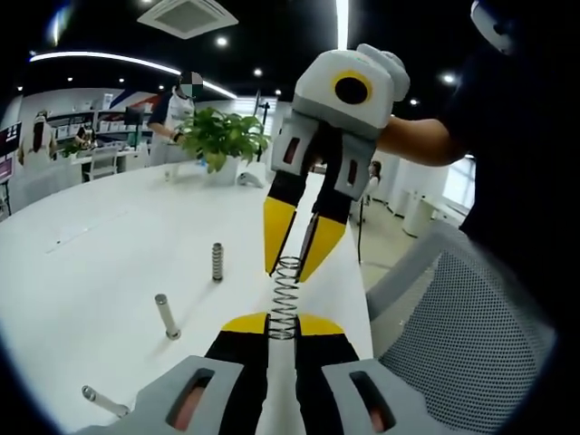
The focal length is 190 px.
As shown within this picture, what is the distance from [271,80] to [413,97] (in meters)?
3.34

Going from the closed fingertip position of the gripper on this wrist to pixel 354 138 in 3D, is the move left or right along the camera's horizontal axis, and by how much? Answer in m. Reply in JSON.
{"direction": "right", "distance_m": 0.054}

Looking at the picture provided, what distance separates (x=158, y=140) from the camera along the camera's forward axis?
1086 mm

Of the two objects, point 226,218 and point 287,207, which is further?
point 226,218

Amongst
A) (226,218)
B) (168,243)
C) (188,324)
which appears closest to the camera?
(188,324)

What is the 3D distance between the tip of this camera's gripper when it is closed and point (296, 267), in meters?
0.03

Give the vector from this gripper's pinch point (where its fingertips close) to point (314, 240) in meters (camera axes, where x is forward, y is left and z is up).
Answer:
(0.006, -0.014, 0.048)

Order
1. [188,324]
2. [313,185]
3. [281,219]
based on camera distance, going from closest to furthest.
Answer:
[281,219], [188,324], [313,185]

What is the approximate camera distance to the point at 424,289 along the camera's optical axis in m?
0.20

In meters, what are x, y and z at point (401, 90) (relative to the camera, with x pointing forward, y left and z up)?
(0.104, -0.091, 0.107)

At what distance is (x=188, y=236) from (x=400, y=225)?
4.26m

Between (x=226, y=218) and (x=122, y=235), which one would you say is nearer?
(x=122, y=235)

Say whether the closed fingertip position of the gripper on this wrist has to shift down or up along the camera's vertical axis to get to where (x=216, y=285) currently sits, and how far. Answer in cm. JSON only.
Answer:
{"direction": "down", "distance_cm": 2.4}

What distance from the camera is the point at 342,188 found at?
132 millimetres

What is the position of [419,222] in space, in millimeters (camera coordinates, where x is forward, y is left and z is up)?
(3082, -2562, 35)

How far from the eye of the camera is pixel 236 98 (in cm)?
434.0

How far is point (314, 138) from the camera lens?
13.9 cm

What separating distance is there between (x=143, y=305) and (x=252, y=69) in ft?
16.06

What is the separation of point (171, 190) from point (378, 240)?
2.79 meters

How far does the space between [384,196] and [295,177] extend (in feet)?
17.73

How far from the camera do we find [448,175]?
3064 millimetres

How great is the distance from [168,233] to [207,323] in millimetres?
233

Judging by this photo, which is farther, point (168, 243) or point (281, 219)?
point (168, 243)

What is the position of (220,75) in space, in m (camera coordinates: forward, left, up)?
(3.522, 1.659, 3.723)

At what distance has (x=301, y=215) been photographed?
566mm

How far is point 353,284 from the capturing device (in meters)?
0.29

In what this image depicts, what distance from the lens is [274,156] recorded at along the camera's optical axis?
0.13 meters
